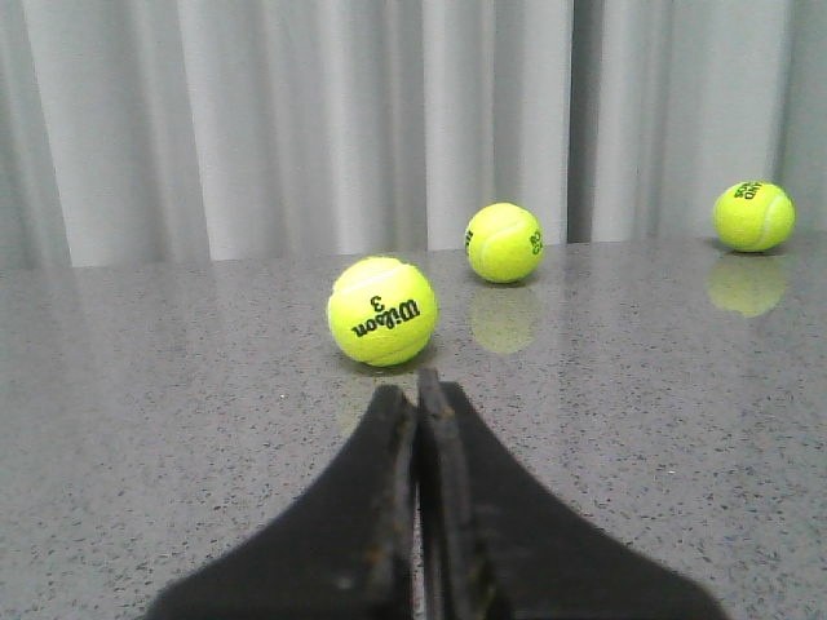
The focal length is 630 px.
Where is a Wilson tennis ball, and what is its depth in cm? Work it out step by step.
Pixel: (753, 213)
Endpoints: (753, 181), (753, 251)
Size in the image = 251 - 181 = 70 px
Real size ≈ 6.4 cm
Depth = focal length × real size / size in the image = 630 × 6.4 / 70 = 57.6 cm
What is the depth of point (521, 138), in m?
0.655
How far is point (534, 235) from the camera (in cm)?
52.6
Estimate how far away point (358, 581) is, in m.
0.057
